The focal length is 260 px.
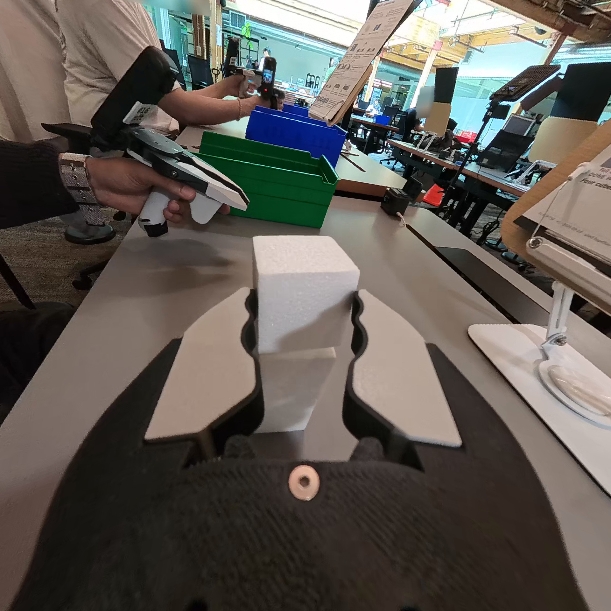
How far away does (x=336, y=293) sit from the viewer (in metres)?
0.127

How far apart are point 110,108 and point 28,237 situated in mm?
1769

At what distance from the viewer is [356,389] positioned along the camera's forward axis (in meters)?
0.075

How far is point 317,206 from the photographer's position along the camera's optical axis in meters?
0.503

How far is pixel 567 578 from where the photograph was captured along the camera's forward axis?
0.141ft

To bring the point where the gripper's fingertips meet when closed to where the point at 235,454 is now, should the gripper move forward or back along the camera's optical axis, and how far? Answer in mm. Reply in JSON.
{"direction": "back", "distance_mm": 88}

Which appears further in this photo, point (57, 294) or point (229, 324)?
point (57, 294)

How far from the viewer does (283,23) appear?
4888 millimetres

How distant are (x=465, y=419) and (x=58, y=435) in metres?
0.249

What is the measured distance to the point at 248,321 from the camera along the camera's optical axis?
0.102 meters

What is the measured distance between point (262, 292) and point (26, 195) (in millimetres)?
367

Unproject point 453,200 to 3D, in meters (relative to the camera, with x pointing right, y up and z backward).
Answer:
(1.628, 1.159, -2.824)

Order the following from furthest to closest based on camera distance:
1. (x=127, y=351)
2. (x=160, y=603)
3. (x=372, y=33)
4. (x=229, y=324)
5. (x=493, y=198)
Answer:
(x=493, y=198)
(x=372, y=33)
(x=127, y=351)
(x=229, y=324)
(x=160, y=603)

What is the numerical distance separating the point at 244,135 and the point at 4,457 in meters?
1.048

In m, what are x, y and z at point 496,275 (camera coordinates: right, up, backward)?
(0.398, 0.063, -0.533)

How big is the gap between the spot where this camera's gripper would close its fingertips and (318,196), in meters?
0.397

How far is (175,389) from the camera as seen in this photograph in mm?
73

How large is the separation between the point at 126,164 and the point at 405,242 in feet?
1.690

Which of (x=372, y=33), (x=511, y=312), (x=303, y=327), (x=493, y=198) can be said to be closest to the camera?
(x=303, y=327)

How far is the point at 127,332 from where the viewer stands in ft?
0.835

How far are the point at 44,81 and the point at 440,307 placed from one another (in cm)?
130.7

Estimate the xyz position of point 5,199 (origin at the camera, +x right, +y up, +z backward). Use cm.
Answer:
(-33.5, 11.9, -28.6)

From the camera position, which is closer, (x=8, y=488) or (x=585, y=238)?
(x=8, y=488)

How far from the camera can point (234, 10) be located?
484.3 cm

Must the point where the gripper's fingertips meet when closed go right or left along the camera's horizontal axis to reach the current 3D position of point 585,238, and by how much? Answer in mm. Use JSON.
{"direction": "right", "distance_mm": 264}

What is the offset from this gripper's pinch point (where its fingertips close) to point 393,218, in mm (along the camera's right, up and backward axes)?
(235, 226, -540)

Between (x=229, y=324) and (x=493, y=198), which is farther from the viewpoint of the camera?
(x=493, y=198)
